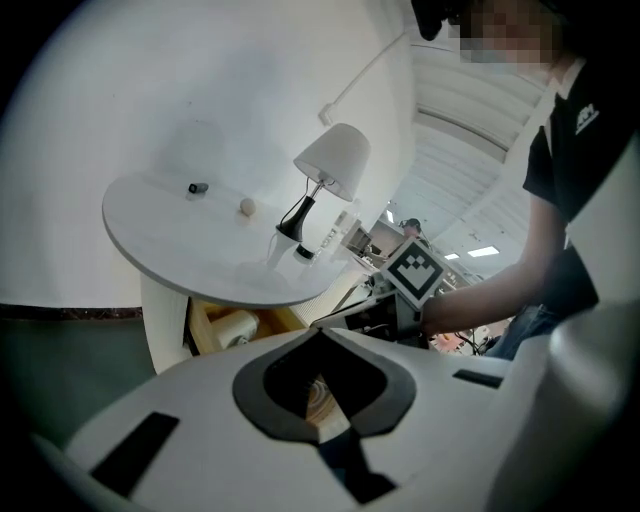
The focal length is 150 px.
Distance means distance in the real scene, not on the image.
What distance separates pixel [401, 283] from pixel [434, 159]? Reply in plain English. I get 123.5 inches.
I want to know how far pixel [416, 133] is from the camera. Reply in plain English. Roughly 65.5 inches.
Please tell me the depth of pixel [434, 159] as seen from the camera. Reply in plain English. Somewhere near 78.4 inches.
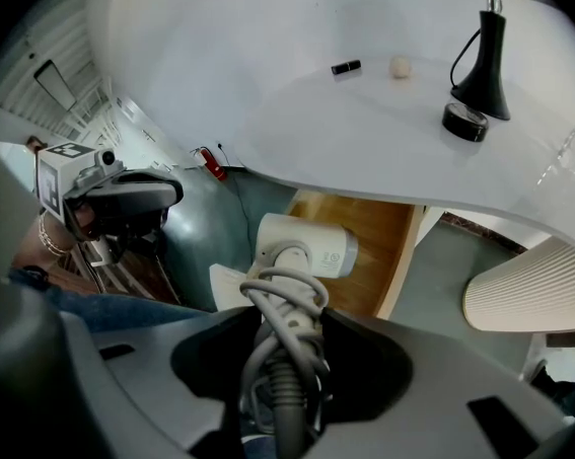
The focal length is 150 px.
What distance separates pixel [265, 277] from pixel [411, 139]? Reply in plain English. I get 7.0 inches.
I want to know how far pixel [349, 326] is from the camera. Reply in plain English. Roughly 2.5 inches.
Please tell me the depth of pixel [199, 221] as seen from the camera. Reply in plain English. Somewhere near 64.7 inches.
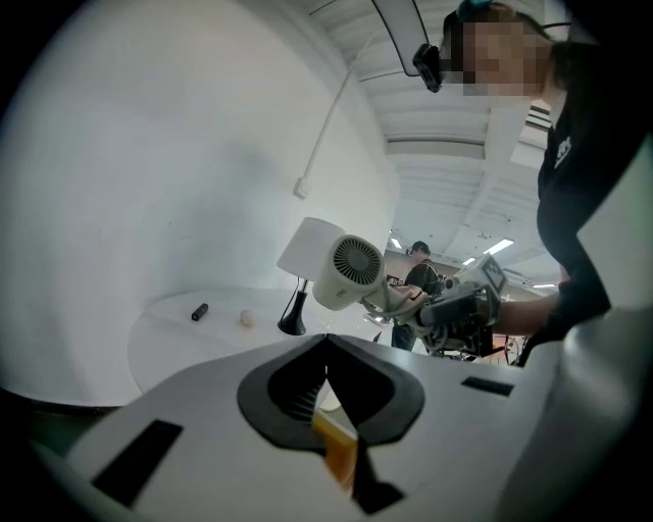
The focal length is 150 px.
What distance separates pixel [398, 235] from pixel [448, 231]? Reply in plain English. I get 68.7 inches.
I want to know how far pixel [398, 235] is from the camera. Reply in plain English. Roughly 199.5 inches.
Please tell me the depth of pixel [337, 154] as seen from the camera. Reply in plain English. Somewhere near 39.1 inches.
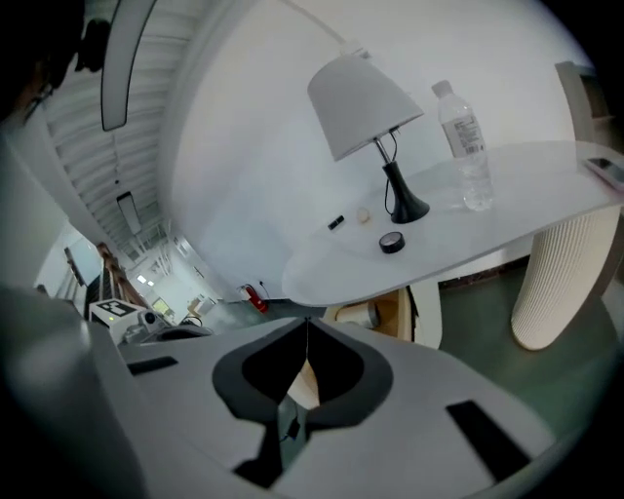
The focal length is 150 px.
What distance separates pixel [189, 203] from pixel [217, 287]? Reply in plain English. I get 79.9 inches.
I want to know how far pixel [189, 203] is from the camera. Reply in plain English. Roughly 60.3 inches.
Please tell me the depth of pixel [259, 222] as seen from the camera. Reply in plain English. Somewhere near 45.3 inches.
